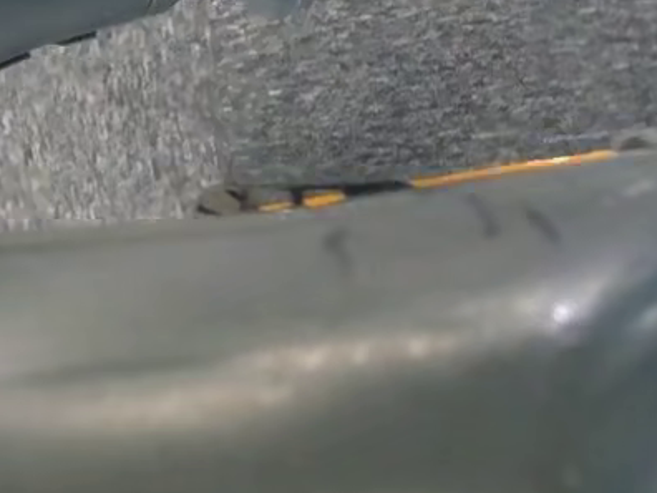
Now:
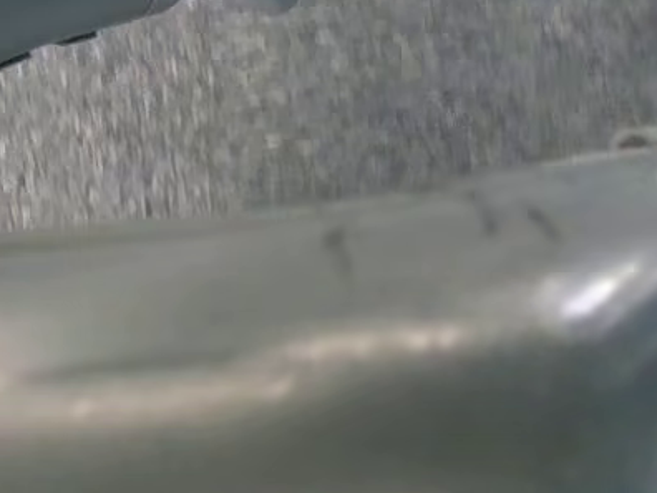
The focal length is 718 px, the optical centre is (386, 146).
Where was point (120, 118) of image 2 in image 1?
[120, 82]
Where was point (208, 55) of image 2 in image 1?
[204, 14]
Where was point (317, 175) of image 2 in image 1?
[321, 122]
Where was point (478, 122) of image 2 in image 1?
[477, 59]
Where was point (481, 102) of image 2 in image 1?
[479, 39]
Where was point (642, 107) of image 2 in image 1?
[638, 28]
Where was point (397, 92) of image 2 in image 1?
[393, 33]
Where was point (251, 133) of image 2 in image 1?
[252, 87]
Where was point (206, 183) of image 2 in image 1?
[211, 139]
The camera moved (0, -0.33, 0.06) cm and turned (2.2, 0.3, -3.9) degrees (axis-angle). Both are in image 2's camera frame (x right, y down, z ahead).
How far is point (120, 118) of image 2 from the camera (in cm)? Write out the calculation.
In image 1: (120, 82)
Lens distortion: small
Corrected for the turn = (120, 82) rotated by (-2.2, -0.3, 3.9) degrees = (121, 92)
Parallax in y = 92 - 118 = -26 px
Pixels from centre = 92 - 146 = -54 px
Depth = (focal length * move down - pixels from centre * move ahead) / parallax = (718 * (-0.33) - (-54) * 0.06) / (-26) = (-236.94 - (-3.24)) / (-26) = -233.7 / (-26) = 9.0 cm
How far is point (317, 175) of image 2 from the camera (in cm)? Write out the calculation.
In image 1: (321, 122)
Lens distortion: small
Corrected for the turn = (321, 122) rotated by (-2.2, -0.3, 3.9) degrees = (318, 145)
Parallax in y = 145 - 175 = -30 px
Pixels from centre = 145 - 146 = -1 px
Depth = (focal length * move down - pixels from centre * move ahead) / parallax = (718 * (-0.33) - (-1) * 0.06) / (-30) = (-236.94 - (-0.06)) / (-30) = -236.88 / (-30) = 7.9 cm
